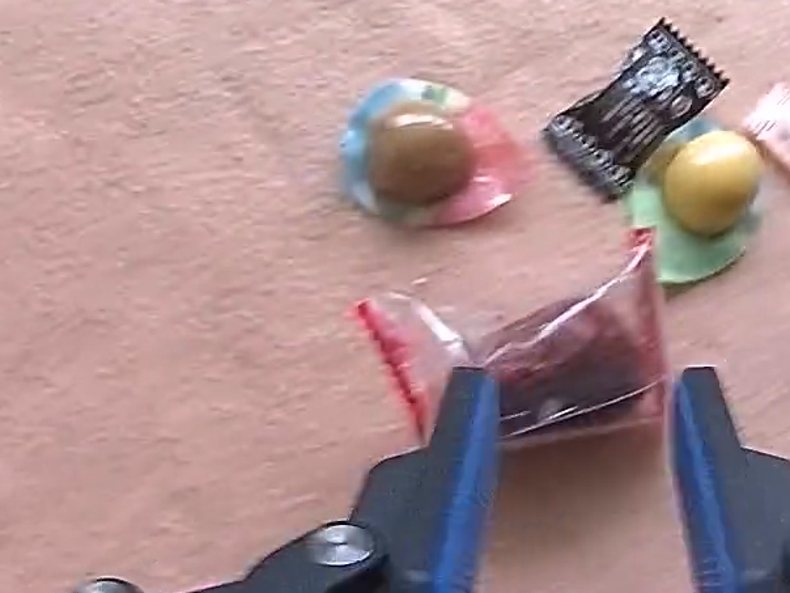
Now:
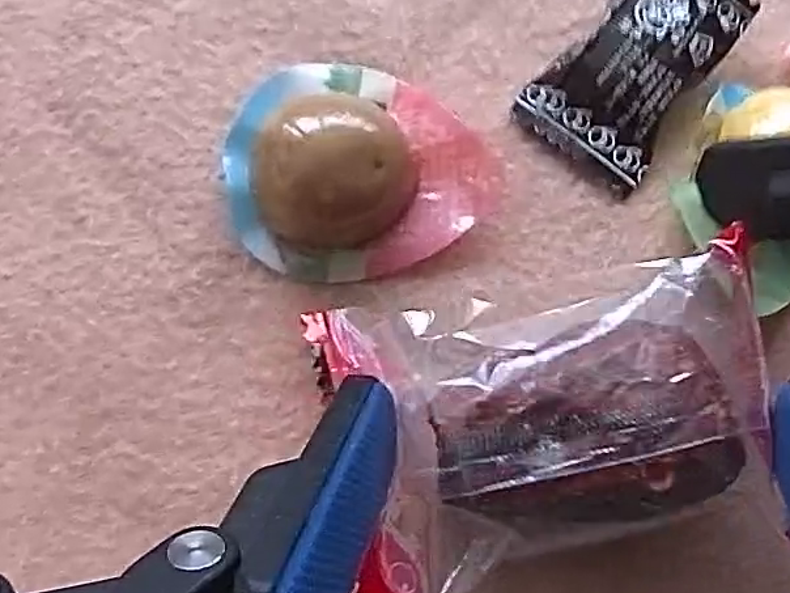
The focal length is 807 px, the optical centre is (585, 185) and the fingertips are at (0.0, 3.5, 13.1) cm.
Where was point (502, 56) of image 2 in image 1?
[542, 94]
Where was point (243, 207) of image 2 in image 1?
[356, 167]
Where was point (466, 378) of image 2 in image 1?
[480, 332]
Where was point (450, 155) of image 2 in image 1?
[498, 153]
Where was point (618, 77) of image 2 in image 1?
[618, 118]
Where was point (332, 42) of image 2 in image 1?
[428, 67]
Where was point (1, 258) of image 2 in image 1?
[175, 175]
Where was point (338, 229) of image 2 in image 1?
[417, 190]
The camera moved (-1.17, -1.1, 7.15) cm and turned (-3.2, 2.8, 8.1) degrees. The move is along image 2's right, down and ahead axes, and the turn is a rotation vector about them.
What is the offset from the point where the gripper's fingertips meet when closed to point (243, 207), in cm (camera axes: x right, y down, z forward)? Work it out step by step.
Match in image 1: (356, 167)
Lens distortion: too large to triangulate
Depth by eye ≈ 13.5 cm
Right of the camera ≈ -6.1 cm
Down from the camera ≈ 0.4 cm
From the fingertips = (right, down, depth) - fingertips = (-6.1, 0.4, 13.5) - (0.0, 3.5, 13.1) = (-6.1, -3.1, 0.4) cm
If I closed now, would that point be between the fingertips? no
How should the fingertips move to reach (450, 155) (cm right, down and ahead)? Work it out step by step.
Match in image 1: (498, 153)
Lens distortion: small
Corrected for the turn = (498, 153) rotated by (3.2, -2.8, -8.1) degrees = (451, 123)
Parallax in y = 123 - 155 = -32 px
Pixels from centre = 123 - 185 = -62 px
Depth = (focal length × move down - pixels from centre × move ahead) / parallax = (807 × (-1.1) - (-62) × 7.15) / (-32) = (-887.7 - (-443.3)) / (-32) = -444.4 / (-32) = 13.9 cm
Right of the camera = (x - centre x) × depth / focal length = (450 - 585) × 13.9 / 807 = -2.3 cm
Down from the camera = (y - centre y) × depth / focal length = (155 - 185) × 13.9 / 807 = -0.5 cm
From the fingertips = (right, down, depth) - fingertips = (-2.3, -0.5, 13.9) - (0.0, 3.5, 13.1) = (-2.3, -4.0, 0.8) cm
If I closed now, would that point be between the fingertips? no
